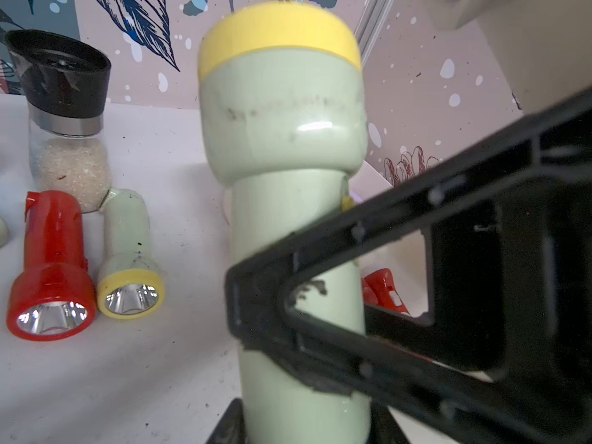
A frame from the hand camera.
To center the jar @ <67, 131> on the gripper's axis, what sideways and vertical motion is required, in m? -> Left by 0.194 m, up by 0.063 m.
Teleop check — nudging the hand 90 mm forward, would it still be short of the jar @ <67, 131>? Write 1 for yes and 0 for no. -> 1
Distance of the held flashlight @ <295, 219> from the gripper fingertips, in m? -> 0.065 m.
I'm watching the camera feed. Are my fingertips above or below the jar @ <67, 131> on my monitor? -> Below.
